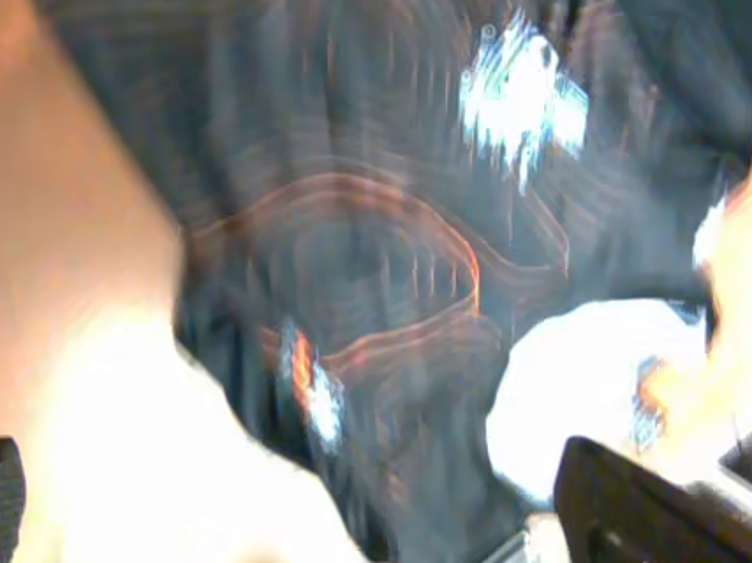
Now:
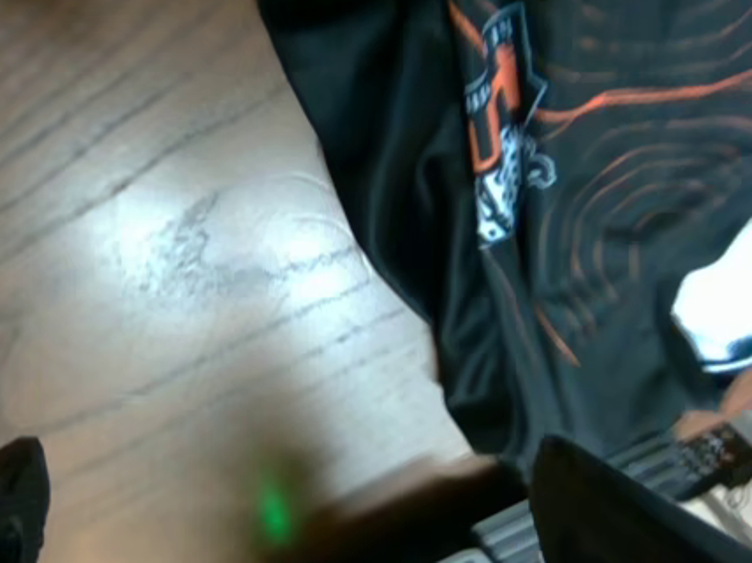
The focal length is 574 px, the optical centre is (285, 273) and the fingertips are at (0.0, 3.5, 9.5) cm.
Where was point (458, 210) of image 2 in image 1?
[303, 414]
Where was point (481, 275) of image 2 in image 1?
[331, 451]
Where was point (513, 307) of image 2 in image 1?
[360, 467]
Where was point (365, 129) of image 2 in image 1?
[234, 380]
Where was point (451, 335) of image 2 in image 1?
[330, 491]
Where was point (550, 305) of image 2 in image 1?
[386, 461]
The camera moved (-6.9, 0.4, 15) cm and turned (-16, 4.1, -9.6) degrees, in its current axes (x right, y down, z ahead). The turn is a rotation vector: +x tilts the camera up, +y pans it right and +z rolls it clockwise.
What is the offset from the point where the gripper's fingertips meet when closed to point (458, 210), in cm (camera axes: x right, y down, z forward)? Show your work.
Same point in image 1: (303, 414)
Lens distortion: small
With the camera's turn undone = (303, 414) rotated by (16, -4.1, 9.6) degrees = (252, 249)
Disparity in x = 252 - 458 = -206 px
Pixels from centre = 252 - 285 = -33 px
Depth = (focal length × move right - pixels from centre × move ahead) / disparity = (574 × (-6.9) - (-33) × 15) / (-206) = (-3960.6 - (-495)) / (-206) = -3465.6 / (-206) = 16.8 cm
Right of the camera = (x - centre x) × depth / focal length = (458 - 285) × 16.8 / 574 = 5.1 cm
Down from the camera = (y - centre y) × depth / focal length = (210 - 273) × 16.8 / 574 = -1.8 cm
From the fingertips = (right, down, depth) - fingertips = (5.1, -1.8, 16.8) - (0.0, 3.5, 9.5) = (5.1, -5.3, 7.3) cm
Between the fingers? no
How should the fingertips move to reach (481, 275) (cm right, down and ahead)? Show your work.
Same point in image 1: (331, 451)
Lens distortion: small
With the camera's turn undone = (331, 451) rotated by (16, -4.1, 9.6) degrees = (273, 287)
Disparity in x = 273 - 481 = -208 px
Pixels from centre = 273 - 285 = -12 px
Depth = (focal length × move right - pixels from centre × move ahead) / disparity = (574 × (-6.9) - (-12) × 15) / (-208) = (-3960.6 - (-180)) / (-208) = -3780.6 / (-208) = 18.2 cm
Right of the camera = (x - centre x) × depth / focal length = (481 - 285) × 18.2 / 574 = 6.2 cm
Down from the camera = (y - centre y) × depth / focal length = (275 - 273) × 18.2 / 574 = 0.1 cm
From the fingertips = (right, down, depth) - fingertips = (6.2, 0.1, 18.2) - (0.0, 3.5, 9.5) = (6.2, -3.4, 8.7) cm
Between the fingers? no
